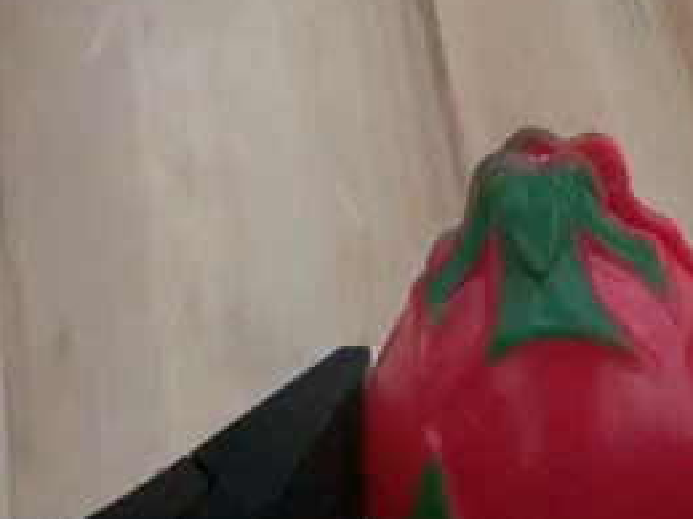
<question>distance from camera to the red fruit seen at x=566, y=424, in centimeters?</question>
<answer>roughly 7.4 cm</answer>
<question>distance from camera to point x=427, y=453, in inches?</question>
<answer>roughly 3.2 in</answer>
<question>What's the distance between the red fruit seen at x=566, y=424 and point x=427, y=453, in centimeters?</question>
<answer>roughly 1.4 cm</answer>
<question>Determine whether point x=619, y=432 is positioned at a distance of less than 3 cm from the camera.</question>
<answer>no</answer>
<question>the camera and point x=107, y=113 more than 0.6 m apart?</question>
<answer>no</answer>
